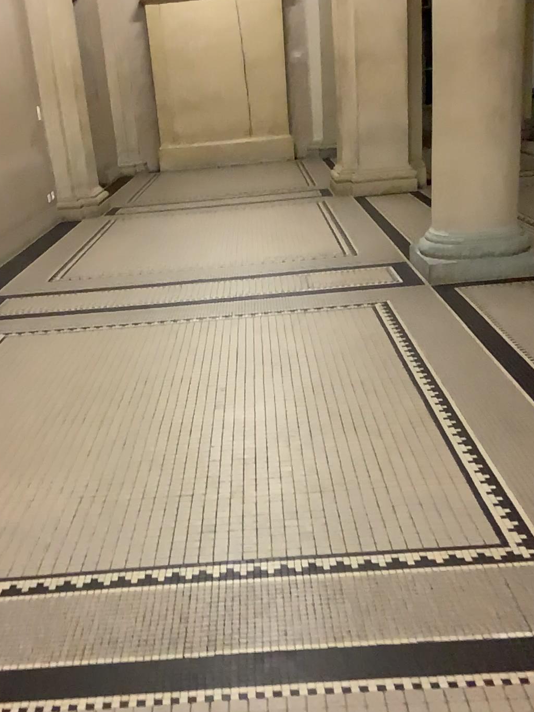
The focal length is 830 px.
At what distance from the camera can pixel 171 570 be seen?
240cm

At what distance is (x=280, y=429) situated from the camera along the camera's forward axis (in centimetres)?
331

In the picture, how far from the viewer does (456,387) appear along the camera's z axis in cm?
360

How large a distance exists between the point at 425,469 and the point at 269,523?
0.63 m

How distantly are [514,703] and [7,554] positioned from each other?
1.55m

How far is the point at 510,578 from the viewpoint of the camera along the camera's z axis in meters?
2.25

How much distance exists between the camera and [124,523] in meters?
2.68

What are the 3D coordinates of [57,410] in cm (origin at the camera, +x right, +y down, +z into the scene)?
(-94, 25, 368)

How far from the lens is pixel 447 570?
2.30 meters

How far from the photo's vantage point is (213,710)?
6.05 feet

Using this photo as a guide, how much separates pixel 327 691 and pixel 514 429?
5.13ft

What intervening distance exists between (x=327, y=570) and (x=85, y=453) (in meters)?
1.27

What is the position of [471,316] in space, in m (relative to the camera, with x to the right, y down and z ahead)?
(1.12, -0.21, 4.60)

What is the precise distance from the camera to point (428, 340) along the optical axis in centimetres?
426

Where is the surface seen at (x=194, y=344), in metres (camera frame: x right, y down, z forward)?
(-0.39, -0.06, 4.50)

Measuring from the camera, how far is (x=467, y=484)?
9.05 ft

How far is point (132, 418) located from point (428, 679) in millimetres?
1966
